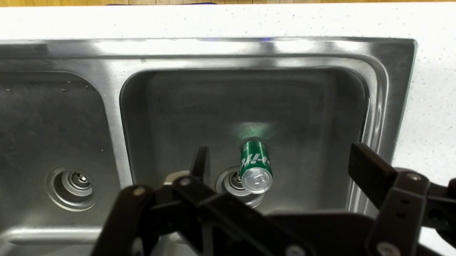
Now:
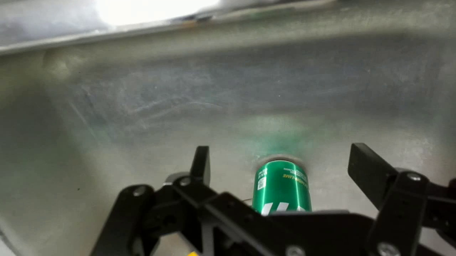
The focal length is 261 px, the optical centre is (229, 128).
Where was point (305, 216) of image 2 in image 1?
on the gripper
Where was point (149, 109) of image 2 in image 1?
[190, 106]
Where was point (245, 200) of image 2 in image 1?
[231, 163]
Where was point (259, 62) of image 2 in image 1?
[248, 88]
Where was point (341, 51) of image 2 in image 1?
[282, 87]
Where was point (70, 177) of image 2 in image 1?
[142, 138]
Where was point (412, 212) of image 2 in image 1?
on the gripper
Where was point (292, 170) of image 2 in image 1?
[259, 141]
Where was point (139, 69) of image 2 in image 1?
[190, 85]
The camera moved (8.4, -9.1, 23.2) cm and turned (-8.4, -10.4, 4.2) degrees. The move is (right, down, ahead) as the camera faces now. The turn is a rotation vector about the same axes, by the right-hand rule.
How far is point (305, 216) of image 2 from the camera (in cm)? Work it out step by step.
Same point in image 1: it moves with the camera, so can't triangulate
Depth ≈ 9.6 cm
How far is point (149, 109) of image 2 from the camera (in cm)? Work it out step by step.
Same point in image 1: (190, 106)
Lens distortion: small
Corrected for the turn = (190, 106) rotated by (8.4, 10.4, -4.2) degrees = (234, 68)
Disparity in x = 234 - 149 = 85 px
Pixels from centre = 234 - 229 = 5 px
Depth = (focal length * move right - pixels from centre * move ahead) / disparity = (261 * 8.4 - 5 * 23.2) / 85 = (2192.4 - 116) / 85 = 2076.4 / 85 = 24.4 cm
